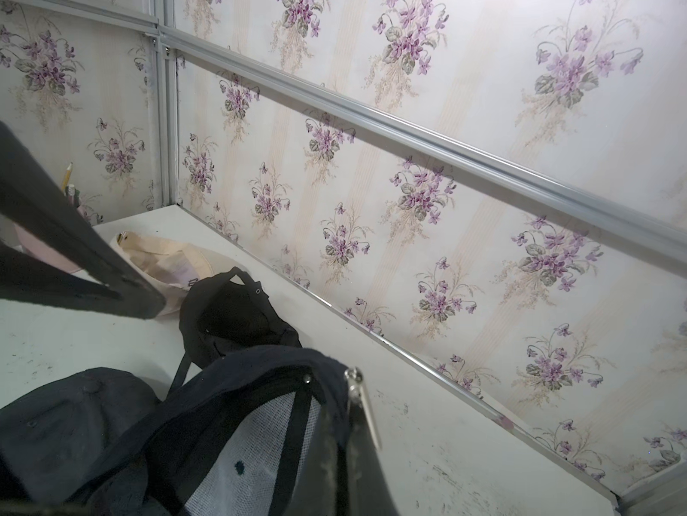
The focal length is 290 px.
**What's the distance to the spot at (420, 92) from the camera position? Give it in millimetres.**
About 479 mm

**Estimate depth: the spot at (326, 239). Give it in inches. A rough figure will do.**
About 26 in

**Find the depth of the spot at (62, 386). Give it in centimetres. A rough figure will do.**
About 29 cm

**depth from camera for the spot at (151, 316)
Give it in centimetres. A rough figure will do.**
About 13 cm

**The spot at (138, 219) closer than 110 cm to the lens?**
Yes

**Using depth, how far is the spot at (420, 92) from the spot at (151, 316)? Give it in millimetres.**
About 495 mm

